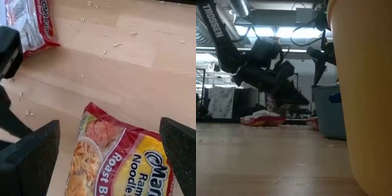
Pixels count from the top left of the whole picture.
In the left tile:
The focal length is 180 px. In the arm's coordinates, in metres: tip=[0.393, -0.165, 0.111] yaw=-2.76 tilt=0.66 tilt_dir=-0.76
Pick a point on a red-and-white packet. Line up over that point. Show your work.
Red-and-white packet: at (23, 22)
Going straight down, the gripper lands at: (131, 134)
Error right in the picture ≈ -0.136 m
Error up in the picture ≈ 0.153 m
Picture right, in the arm's axes = (cos(yaw), sin(yaw)) = (cos(-2.76), sin(-2.76)) = (-0.928, -0.372)
Picture up, in the arm's axes = (-sin(yaw), cos(yaw)) = (0.372, -0.928)
Move = error right × picture right + error up × picture up = -0.136 × (-0.928, -0.372) + 0.153 × (0.372, -0.928) = (0.183, -0.091) m
Goal = tip + move = (0.393, -0.165) + (0.183, -0.091) = (0.576, -0.256) m
Length of the move = √(0.183² + (-0.091)²) = 0.204 m
Lined up already (within 0.02 m)? 0.204 ≥ 0.02, so no
